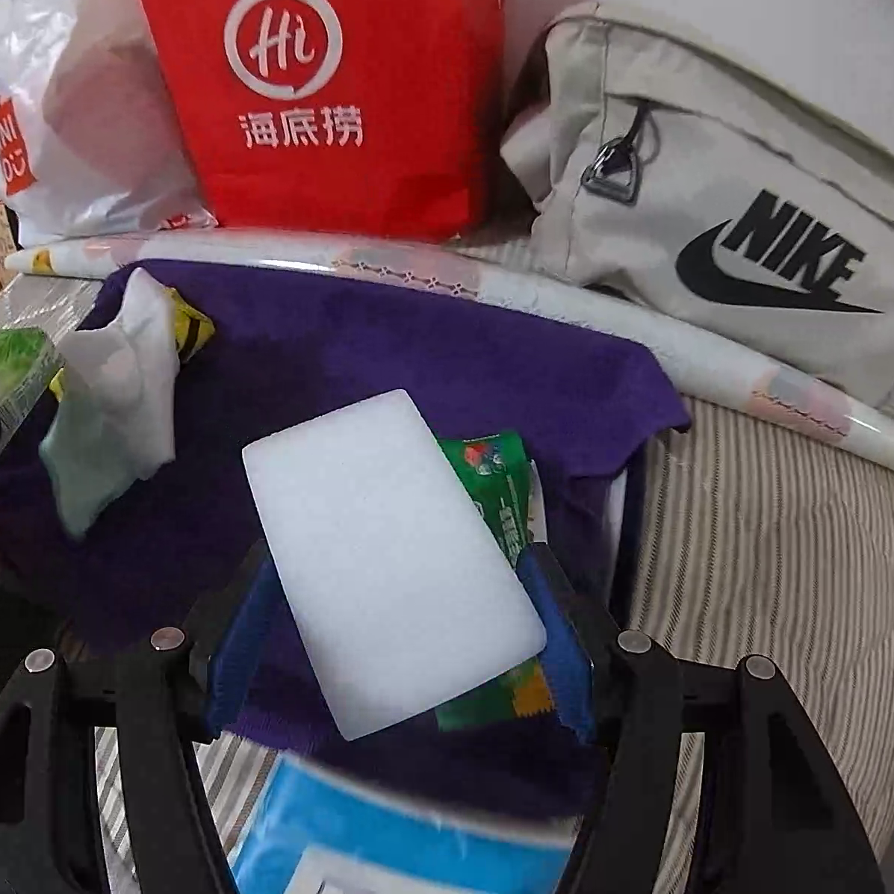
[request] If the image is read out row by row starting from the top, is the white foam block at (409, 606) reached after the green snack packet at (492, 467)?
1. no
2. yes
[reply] 2.
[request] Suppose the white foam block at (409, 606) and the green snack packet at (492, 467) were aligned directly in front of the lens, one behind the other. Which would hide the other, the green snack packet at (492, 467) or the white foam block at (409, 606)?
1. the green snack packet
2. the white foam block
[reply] 2.
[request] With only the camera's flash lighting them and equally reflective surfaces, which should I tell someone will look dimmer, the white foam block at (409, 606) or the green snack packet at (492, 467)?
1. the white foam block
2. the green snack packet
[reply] 2.
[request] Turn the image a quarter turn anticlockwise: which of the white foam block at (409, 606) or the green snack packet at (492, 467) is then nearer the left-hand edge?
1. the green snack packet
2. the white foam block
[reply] 1.
